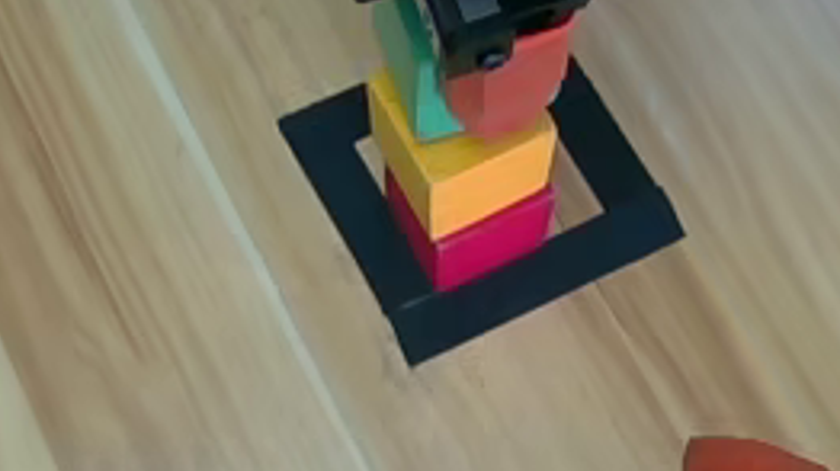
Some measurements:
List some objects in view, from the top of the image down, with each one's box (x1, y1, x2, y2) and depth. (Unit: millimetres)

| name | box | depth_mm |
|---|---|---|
| red block | [442, 16, 577, 138] | 312 |
| black square frame | [279, 61, 686, 365] | 420 |
| yellow block | [369, 70, 558, 240] | 353 |
| red block | [385, 173, 555, 292] | 399 |

